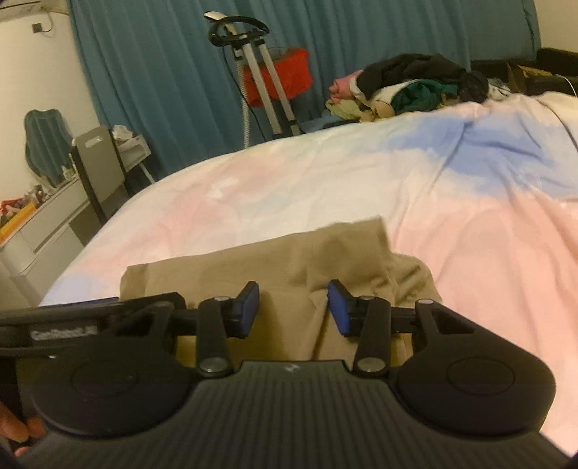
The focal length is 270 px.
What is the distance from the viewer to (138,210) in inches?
18.75

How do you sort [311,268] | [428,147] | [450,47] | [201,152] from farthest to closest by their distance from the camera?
[201,152] → [450,47] → [428,147] → [311,268]

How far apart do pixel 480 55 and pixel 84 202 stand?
2260 mm

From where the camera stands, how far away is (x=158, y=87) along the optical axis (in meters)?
1.403

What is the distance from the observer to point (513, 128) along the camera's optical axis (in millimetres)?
296

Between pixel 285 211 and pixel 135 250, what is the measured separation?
23.6 cm

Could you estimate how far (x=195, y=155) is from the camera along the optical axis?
1647 mm

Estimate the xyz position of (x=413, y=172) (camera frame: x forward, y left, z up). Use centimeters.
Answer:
(29.9, -14.4, 6.5)

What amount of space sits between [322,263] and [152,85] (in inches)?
71.69

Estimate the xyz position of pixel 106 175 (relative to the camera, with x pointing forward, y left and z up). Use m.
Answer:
(1.092, 0.947, 0.251)

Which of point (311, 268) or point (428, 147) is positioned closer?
point (311, 268)

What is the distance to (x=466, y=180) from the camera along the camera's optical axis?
262 millimetres

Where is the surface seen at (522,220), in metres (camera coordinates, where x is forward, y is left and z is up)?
(0.189, -0.218, 0.004)

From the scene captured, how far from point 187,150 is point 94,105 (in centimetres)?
92.2

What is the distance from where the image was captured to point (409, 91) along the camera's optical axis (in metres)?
0.880

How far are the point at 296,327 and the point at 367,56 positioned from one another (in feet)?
4.857

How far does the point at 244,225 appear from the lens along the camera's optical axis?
31.5cm

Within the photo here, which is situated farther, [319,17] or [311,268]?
[319,17]

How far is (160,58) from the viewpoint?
1.287 metres

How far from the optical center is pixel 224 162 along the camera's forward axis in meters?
0.502

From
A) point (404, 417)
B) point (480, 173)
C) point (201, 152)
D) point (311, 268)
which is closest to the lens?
point (404, 417)

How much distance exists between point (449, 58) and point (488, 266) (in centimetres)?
146.0

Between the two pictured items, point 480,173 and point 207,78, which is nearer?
point 480,173
